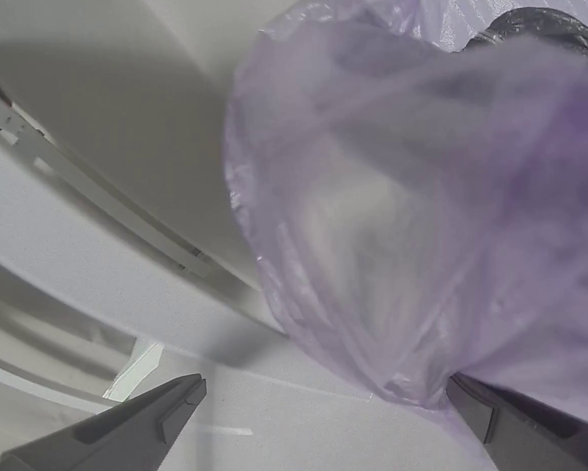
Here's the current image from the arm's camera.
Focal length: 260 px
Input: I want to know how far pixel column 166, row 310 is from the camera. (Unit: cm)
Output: 8 cm.
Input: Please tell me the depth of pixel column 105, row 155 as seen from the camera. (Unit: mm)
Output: 197 mm.
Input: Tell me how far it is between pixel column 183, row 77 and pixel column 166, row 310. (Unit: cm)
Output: 25 cm.
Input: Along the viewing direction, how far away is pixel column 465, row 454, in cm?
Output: 14 cm.
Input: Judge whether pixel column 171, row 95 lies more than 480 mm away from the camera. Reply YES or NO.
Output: NO.
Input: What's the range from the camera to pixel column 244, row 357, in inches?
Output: 4 in.
